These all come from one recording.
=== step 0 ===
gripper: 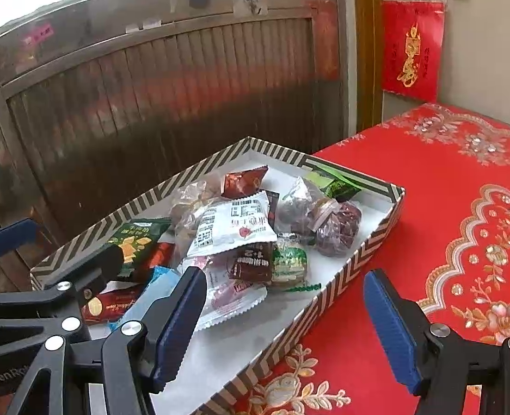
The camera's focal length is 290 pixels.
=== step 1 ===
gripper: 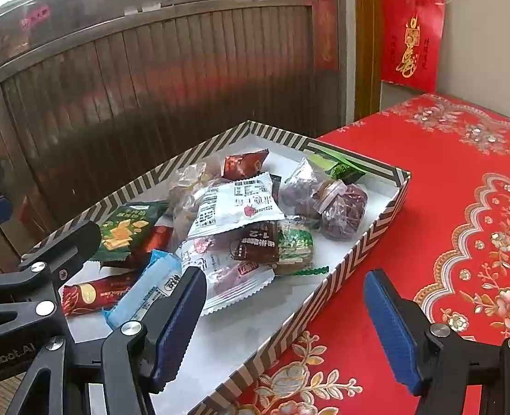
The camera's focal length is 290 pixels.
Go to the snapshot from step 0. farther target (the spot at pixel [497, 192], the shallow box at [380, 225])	The spot at pixel [497, 192].
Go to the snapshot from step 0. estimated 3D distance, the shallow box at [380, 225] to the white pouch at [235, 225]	0.12 m.
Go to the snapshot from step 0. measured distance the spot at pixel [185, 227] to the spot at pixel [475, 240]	0.28 m.
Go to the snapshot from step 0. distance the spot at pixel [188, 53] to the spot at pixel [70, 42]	0.20 m.
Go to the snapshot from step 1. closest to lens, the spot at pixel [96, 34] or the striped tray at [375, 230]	The striped tray at [375, 230].
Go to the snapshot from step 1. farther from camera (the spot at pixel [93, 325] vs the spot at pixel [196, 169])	The spot at pixel [196, 169].
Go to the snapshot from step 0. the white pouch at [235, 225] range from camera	0.20 m.
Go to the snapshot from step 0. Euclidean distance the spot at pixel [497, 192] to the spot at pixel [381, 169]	0.17 m.
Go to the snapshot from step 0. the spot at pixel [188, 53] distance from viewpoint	0.41 m.
